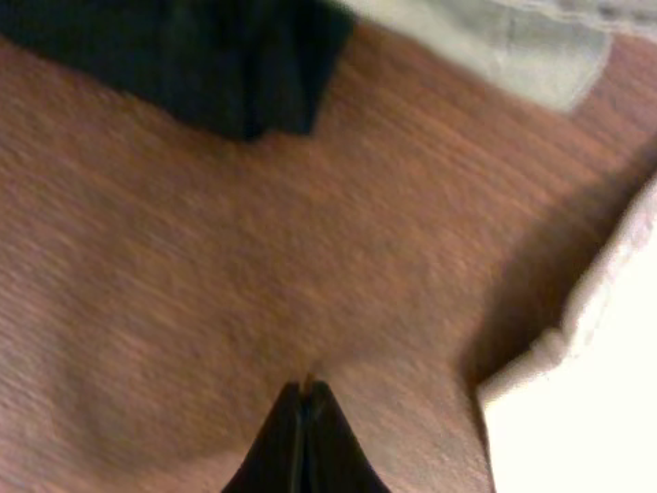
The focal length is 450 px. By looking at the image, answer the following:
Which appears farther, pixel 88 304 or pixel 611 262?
pixel 611 262

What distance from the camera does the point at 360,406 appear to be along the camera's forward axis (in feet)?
0.345

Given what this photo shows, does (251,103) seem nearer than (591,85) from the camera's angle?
Yes

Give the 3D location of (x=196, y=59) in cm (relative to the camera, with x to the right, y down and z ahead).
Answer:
(-3.0, -4.2, 9.9)

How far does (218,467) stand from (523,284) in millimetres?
86

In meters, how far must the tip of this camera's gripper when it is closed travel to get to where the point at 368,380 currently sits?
0.018

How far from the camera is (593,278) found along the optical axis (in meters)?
0.117

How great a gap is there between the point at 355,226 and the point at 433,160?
27 millimetres

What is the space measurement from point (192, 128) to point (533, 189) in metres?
0.088

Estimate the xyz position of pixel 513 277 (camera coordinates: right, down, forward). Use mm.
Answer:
(47, 8, 115)

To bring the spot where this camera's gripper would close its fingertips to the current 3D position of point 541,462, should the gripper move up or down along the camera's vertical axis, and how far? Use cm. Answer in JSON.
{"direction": "down", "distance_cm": 1.9}

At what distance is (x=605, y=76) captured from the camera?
0.410 feet

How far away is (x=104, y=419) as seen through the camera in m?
0.095

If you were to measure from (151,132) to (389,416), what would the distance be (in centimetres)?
8.8

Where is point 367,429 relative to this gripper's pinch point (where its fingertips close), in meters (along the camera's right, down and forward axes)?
(0.014, 0.009, 0.010)

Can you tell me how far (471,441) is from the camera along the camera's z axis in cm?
10.9

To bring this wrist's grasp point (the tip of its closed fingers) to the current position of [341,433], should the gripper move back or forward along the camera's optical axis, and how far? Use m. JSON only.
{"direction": "back", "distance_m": 0.025}

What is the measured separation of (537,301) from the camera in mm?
115

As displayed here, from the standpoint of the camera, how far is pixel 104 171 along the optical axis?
0.100m

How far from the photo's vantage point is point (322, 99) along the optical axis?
0.110m

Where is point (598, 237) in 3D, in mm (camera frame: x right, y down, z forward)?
(71, -2, 120)

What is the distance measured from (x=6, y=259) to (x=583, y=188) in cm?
14.3

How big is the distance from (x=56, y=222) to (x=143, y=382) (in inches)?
1.61

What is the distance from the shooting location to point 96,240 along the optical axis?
98mm
